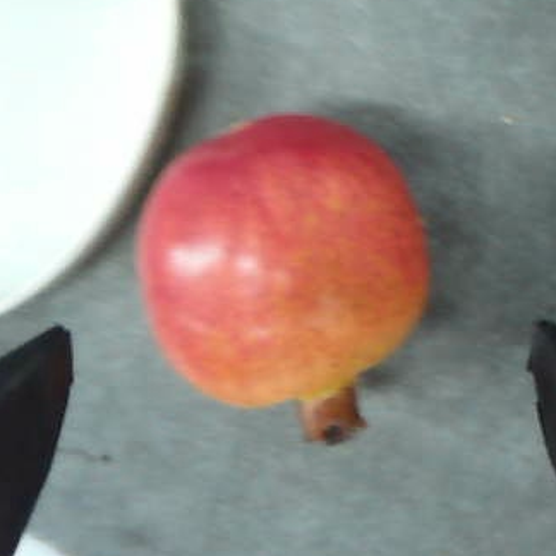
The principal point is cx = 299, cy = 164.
**Question:** Locate the pomegranate in 3D relative to the camera. Output x, y, z in inches, where the axes are x right, y down, z forward.
**Answer:** (-0.2, 0.9, 6.9)

